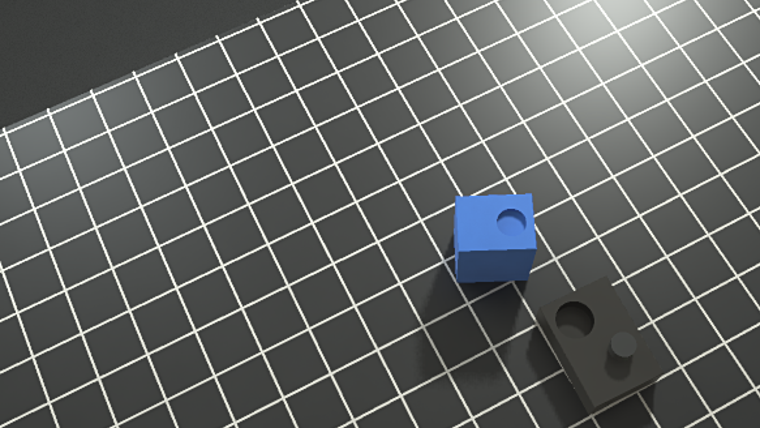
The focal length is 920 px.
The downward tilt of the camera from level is 67 degrees.
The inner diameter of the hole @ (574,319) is 0.031 m.
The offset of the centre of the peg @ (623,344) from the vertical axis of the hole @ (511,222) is 0.124 m.
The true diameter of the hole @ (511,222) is 0.023 m.
